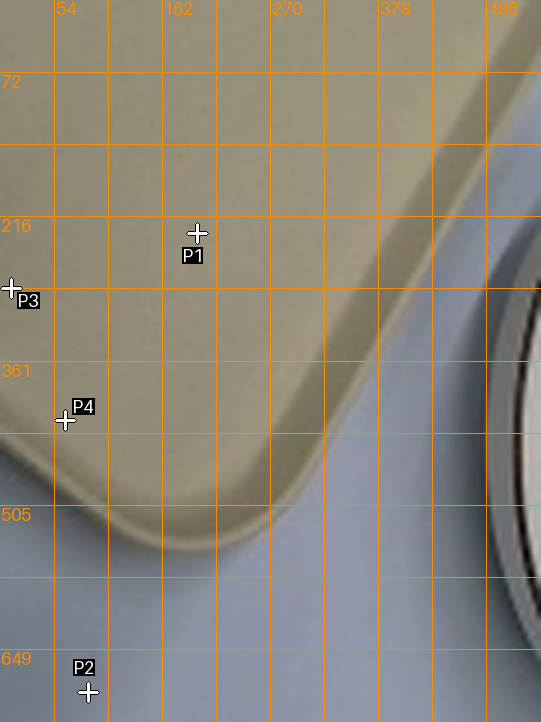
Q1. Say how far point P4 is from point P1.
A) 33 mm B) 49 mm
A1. B) 49 mm

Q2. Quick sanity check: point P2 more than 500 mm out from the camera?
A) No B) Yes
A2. A) No

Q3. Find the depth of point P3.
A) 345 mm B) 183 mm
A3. B) 183 mm

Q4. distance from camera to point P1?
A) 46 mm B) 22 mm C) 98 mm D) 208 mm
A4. D) 208 mm

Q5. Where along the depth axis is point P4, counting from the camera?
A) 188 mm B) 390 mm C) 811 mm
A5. A) 188 mm

